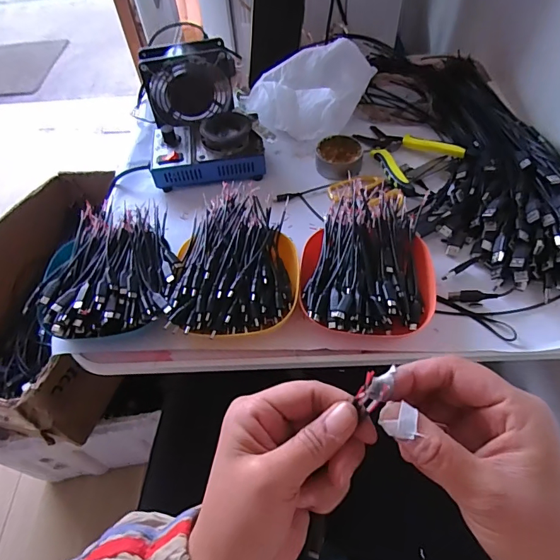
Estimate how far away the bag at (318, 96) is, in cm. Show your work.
Opposite edges: (261, 126), (358, 47)
Physical size ≈ 18.2 cm
Size in the image = √((358 − 261)² + (126 − 47)²) = 125 px
Focal length ≈ 430 px
Distance = focal length × physical size / size in the image = 430 × 18.2 / 125 = 62.6 cm
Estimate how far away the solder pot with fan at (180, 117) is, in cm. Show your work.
Opposite edges: (192, 41), (210, 184)
Physical size ≈ 19.8 cm
Size in the image = √((210 − 192)² + (184 − 41)²) = 144 px
Distance = focal length × physical size / size in the image = 430 × 19.8 / 144 = 59.1 cm
